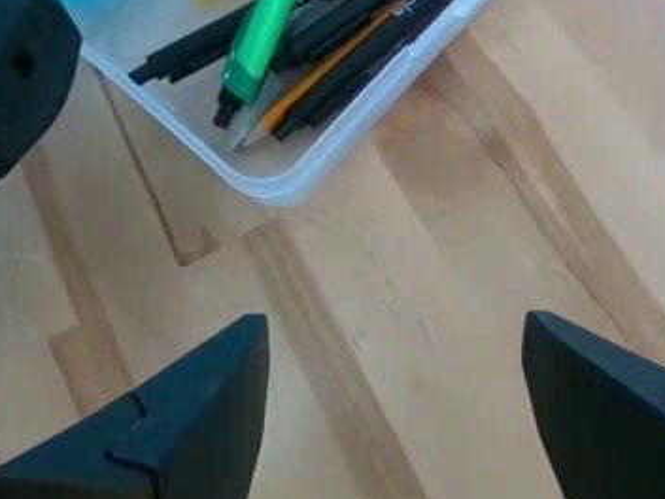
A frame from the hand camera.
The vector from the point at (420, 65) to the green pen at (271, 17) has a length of 0.06 metres.
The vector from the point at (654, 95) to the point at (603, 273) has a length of 0.07 metres.
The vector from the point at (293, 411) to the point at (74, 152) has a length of 0.14 metres.
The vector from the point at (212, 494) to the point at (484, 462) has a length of 0.15 metres.
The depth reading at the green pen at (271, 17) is 0.22 metres.
